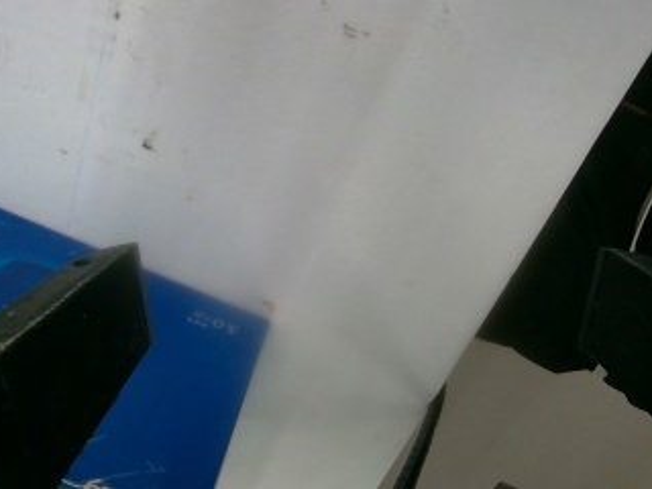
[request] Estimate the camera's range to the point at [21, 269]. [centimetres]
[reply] Somewhere near 25.7 cm.
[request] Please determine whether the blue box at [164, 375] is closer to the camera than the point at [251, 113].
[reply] yes
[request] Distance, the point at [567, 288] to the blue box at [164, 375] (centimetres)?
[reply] Around 34.0 cm.
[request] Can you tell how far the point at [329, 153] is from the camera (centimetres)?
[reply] The camera is 28.1 cm from the point at [329, 153].
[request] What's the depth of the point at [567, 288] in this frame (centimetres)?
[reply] That's 39.1 cm.
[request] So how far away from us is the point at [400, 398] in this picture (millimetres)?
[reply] Roughly 345 mm from the viewpoint.
